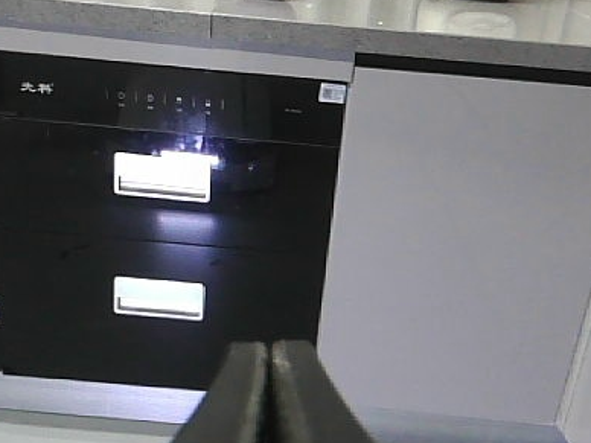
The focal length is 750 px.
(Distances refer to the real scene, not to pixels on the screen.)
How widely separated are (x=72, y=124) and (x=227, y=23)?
0.313 metres

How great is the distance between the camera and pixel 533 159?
1.248 metres

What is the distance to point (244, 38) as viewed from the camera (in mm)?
1168

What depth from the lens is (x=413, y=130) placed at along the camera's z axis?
1232mm

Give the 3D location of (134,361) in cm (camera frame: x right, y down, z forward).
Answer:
(-30.6, 26.8, 144.2)

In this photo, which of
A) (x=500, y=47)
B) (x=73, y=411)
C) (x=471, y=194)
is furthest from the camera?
(x=73, y=411)

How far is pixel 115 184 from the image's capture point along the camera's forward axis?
50.76 inches

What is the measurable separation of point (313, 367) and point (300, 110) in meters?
1.141

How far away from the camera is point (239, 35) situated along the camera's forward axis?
1167 mm

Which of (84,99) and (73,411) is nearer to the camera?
(84,99)

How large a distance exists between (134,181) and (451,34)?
57.1cm

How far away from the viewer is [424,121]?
1.225 meters

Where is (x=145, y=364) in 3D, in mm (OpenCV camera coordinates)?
(-286, 274, 1443)

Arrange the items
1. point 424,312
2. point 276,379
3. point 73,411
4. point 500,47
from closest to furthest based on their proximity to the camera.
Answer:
1. point 276,379
2. point 500,47
3. point 424,312
4. point 73,411

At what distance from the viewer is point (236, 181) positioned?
1284mm

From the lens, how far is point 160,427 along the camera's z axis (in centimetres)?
150.1

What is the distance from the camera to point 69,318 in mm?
1402

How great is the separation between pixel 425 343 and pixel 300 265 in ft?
0.910

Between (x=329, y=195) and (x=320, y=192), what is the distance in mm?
17

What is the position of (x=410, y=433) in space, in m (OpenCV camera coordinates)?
(0.223, 0.412, 1.495)

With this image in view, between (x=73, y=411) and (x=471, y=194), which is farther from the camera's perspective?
(x=73, y=411)

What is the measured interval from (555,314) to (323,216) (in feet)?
1.479

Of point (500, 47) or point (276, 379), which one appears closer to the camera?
point (276, 379)
